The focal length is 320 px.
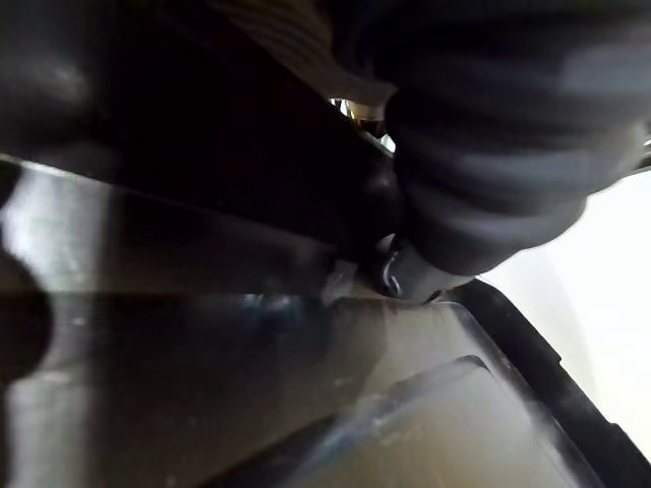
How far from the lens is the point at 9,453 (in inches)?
2.46

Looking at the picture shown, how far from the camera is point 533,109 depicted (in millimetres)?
84

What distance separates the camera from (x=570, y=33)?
0.238 feet

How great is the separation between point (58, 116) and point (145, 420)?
0.088 meters

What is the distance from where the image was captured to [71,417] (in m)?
0.073

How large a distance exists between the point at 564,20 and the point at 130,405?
13.1 cm

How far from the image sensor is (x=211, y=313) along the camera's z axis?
8.4 centimetres

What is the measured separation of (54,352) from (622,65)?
0.149 m

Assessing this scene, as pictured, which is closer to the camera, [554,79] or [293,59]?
[554,79]

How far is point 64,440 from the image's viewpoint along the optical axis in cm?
7.0

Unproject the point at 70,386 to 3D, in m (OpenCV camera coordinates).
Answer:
(-0.057, 0.027, 0.070)

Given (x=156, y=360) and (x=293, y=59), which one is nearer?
(x=156, y=360)

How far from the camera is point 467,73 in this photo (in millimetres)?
88

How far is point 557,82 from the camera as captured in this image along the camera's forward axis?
0.078 meters

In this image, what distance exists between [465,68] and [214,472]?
0.129 metres

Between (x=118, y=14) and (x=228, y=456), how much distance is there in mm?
138

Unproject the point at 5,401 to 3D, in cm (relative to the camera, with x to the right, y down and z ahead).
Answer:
(-6.9, 2.9, 6.6)

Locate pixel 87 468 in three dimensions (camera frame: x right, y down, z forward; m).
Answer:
(-0.054, 0.046, 0.071)

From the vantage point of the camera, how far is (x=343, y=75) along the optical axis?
0.116 meters
